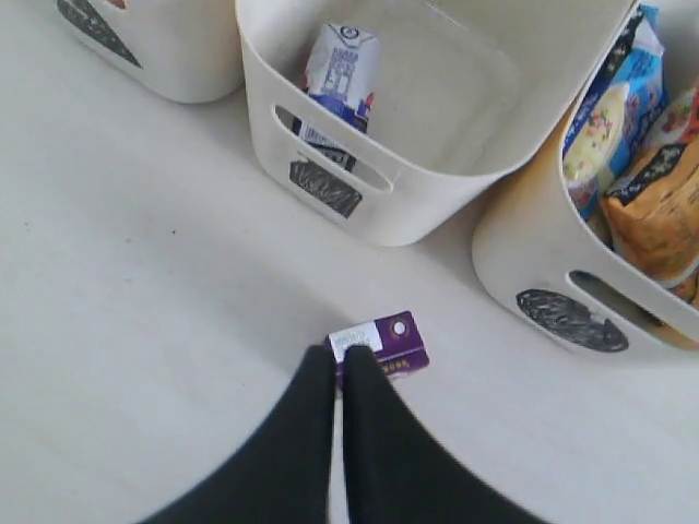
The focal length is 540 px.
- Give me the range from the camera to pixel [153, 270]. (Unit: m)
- 0.359 meters
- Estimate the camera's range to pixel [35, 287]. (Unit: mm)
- 344 millimeters
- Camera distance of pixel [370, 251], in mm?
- 389 millimeters
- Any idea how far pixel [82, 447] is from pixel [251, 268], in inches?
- 5.7 inches
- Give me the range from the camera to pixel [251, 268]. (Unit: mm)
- 370 millimeters
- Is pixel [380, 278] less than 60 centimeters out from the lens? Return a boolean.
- True
